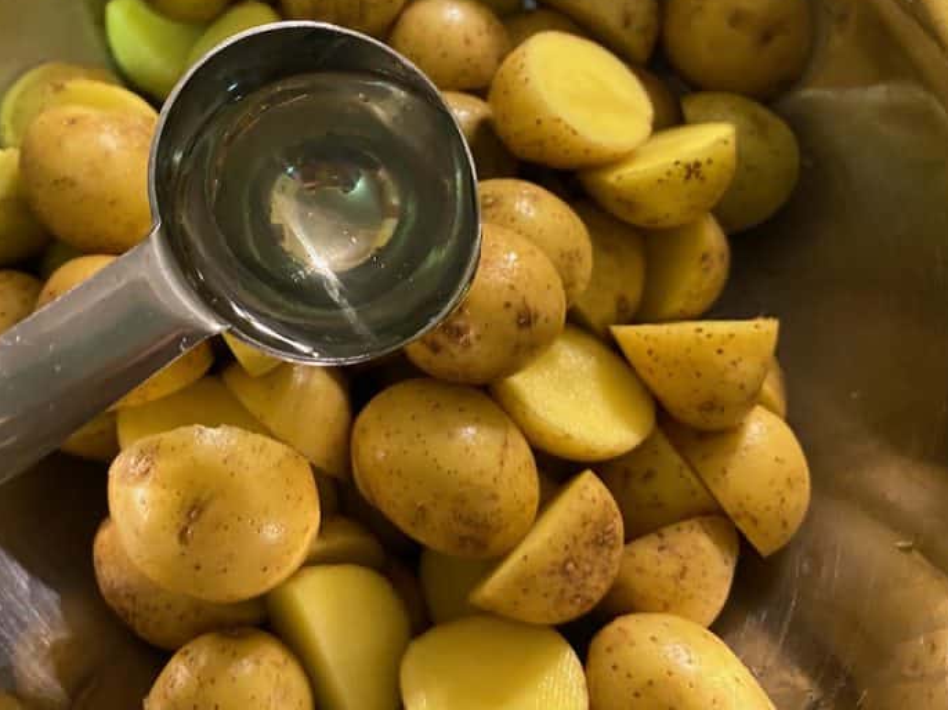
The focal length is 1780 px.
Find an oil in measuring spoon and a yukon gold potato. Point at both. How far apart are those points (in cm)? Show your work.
Oil in measuring spoon: pixel (326, 205), depth ≈ 28.4 cm
Yukon gold potato: pixel (213, 511), depth ≈ 26.9 cm
Difference across the image ≈ 4.9 cm
Depth difference = 28.4 − 26.9 = 1.5 cm
Distance = √(difference across the image² + depth difference²) = √(4.9² + 1.5²) = 5.1 cm
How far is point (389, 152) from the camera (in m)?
0.290
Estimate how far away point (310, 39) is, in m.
0.284
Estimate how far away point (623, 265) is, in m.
0.321
